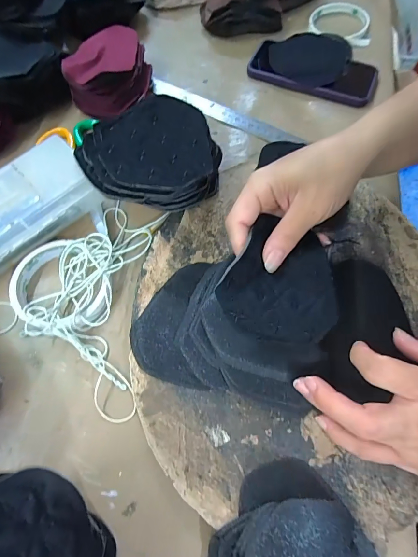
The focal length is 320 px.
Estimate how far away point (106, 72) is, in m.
0.380
